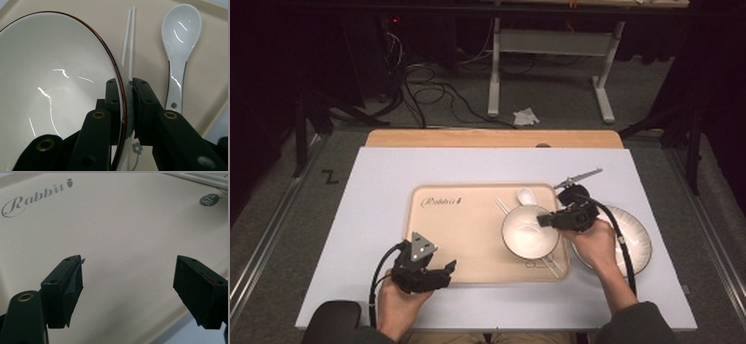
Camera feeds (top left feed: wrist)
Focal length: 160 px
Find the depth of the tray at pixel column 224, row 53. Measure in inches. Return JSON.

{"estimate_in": 6.8}

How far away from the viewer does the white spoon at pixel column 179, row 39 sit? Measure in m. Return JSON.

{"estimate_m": 0.177}

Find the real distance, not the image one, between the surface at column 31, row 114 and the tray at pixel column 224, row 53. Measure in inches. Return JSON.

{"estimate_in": 9.0}

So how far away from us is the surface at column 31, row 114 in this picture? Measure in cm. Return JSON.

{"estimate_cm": 17.5}

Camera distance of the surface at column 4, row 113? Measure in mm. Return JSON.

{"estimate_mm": 165}

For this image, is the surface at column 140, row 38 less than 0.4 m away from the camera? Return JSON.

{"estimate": true}

